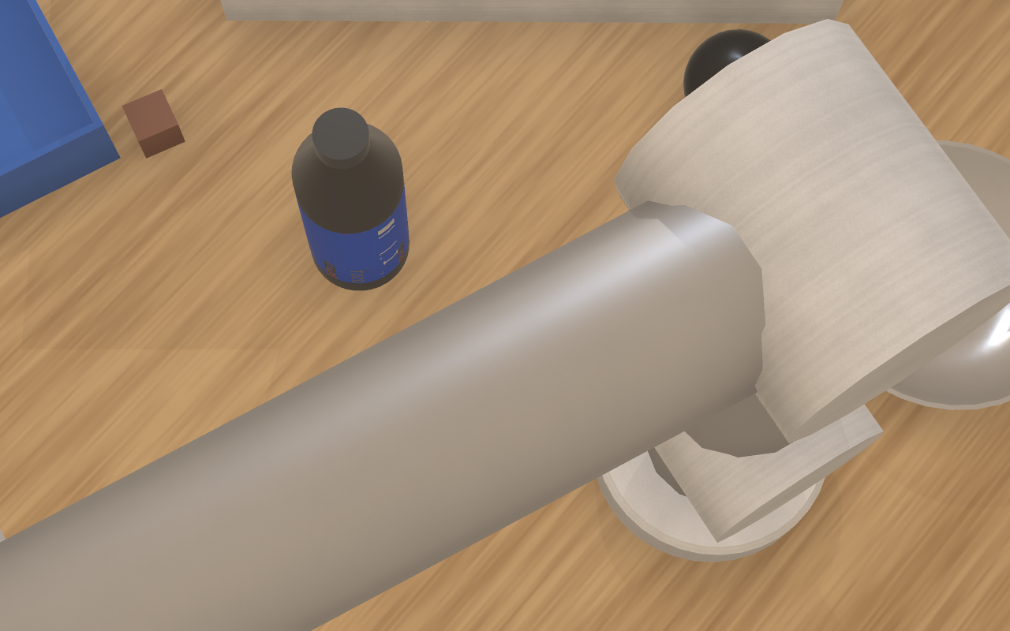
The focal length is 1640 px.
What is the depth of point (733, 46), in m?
1.005
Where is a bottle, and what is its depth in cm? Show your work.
Pixel: (352, 200)
Endpoints: (299, 207), (404, 190)
Size in pixels = sqrt((404 - 299)**2 + (207 - 190)**2) = 106 px
Real size ~ 5.9 cm
Depth = focal length * real size / size in pixels = 1640 * 5.9 / 106 = 91.3 cm
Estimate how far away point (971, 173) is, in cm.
102.5
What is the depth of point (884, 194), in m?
0.554
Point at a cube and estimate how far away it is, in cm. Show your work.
Pixel: (153, 123)
Endpoints: (142, 97), (165, 149)
Size in pixels = sqrt((165 - 142)**2 + (149 - 97)**2) = 57 px
Real size ~ 3.5 cm
Depth = focal length * real size / size in pixels = 1640 * 3.5 / 57 = 100.7 cm
